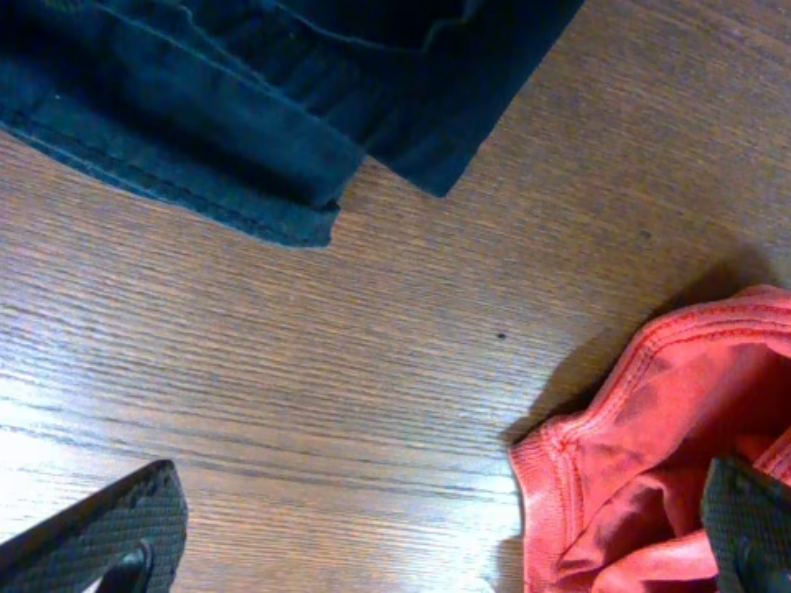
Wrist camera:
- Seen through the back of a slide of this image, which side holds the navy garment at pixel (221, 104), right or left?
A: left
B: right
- B
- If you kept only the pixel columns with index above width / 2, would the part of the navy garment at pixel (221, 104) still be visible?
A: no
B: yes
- A
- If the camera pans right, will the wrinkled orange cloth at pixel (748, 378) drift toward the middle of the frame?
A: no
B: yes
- B
